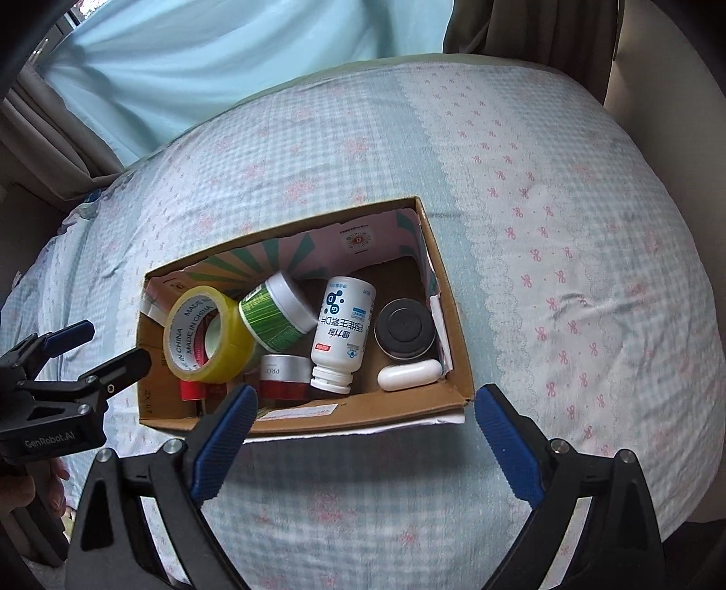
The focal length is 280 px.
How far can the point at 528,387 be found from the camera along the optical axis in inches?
9.46

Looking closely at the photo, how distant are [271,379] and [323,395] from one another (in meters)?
0.05

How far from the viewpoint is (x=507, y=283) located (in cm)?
27.5

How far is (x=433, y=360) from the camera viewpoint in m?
0.23

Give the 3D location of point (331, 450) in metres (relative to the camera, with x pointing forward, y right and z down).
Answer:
(0.258, -0.033, 0.143)

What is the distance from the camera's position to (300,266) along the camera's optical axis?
0.28 metres

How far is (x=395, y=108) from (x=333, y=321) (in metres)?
0.39

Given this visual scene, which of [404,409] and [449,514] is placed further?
[449,514]

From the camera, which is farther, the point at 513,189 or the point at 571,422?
the point at 513,189

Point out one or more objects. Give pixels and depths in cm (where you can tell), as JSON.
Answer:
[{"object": "light blue curtain", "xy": [204, 58]}, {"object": "beige wall", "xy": [671, 67]}, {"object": "black-lidded jar", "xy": [404, 330], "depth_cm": 23.6}, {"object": "white earbud case", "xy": [409, 376], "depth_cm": 23.1}, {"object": "yellow tape roll", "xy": [232, 337], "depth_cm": 23.2}, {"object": "green-labelled jar", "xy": [272, 316], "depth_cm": 24.6}]

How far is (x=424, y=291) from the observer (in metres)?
0.28

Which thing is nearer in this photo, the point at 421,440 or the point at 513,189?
the point at 421,440

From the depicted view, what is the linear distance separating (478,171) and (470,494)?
385 millimetres

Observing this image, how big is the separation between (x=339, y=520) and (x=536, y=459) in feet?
0.84

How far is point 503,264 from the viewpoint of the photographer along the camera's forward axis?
0.923 ft

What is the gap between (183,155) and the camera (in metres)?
0.47

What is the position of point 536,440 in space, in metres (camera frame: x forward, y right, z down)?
(0.072, 0.058, 0.043)

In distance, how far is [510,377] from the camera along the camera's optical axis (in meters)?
0.25
